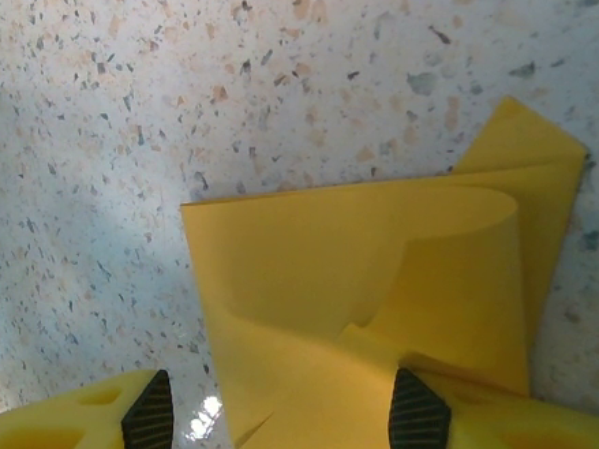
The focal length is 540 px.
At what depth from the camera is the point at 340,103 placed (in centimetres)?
9.0

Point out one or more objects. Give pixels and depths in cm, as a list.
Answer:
- paper (386, 261): 8.8 cm

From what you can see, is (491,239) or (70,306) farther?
(70,306)

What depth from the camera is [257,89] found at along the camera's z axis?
0.099 meters

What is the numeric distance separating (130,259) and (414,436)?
0.084 metres

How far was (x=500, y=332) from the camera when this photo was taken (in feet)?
0.259

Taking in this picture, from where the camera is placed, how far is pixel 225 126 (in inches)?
4.19

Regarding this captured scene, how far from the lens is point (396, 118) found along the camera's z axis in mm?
84

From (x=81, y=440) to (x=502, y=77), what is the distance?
7.3cm

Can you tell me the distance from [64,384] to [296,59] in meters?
0.142

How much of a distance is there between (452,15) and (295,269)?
0.051 m

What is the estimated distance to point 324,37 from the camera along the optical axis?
0.290 ft

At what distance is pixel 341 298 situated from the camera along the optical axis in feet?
0.312

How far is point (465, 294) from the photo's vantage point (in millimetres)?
80

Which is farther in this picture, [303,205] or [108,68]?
[108,68]

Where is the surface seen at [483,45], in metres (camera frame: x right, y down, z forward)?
(0.026, -0.025, 0.074)

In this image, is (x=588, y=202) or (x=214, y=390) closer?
(x=588, y=202)

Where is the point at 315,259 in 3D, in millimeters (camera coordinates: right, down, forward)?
(3, 6, 97)
